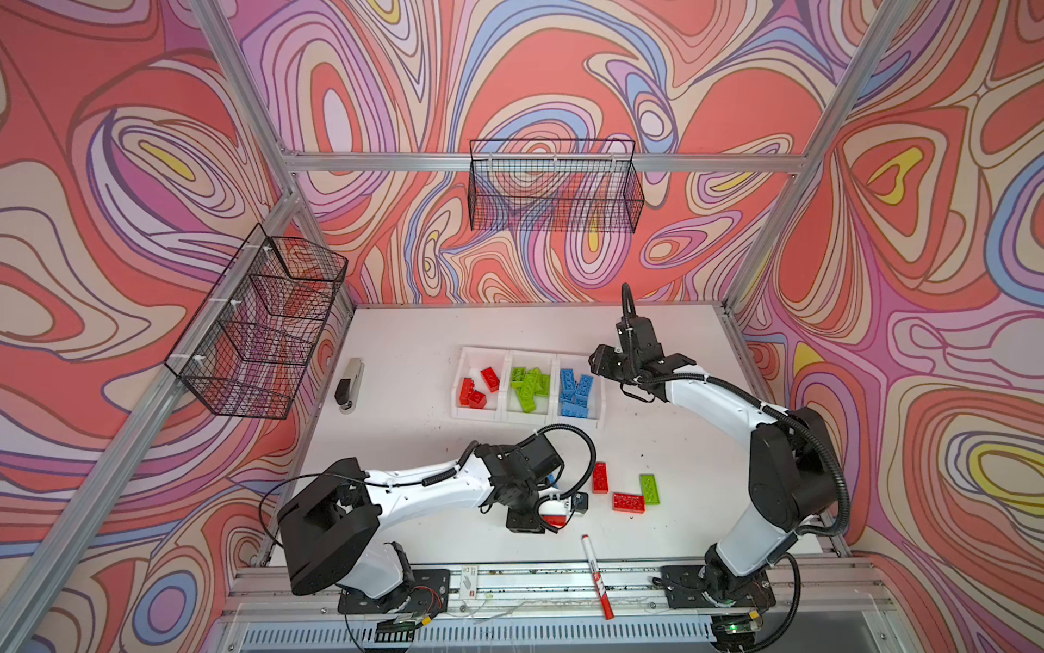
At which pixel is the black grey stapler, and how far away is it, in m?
(346, 393), 0.990 m
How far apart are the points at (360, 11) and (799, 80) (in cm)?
88.3
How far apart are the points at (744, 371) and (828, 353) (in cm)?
24.9
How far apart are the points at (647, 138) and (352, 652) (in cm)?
118.2
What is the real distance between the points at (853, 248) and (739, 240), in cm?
33.0
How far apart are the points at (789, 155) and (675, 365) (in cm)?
65.1
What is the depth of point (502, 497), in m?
0.599
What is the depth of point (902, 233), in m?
0.706
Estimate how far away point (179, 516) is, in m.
0.649
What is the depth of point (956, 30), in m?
0.623
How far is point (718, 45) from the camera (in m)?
0.785
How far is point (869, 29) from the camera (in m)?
0.751
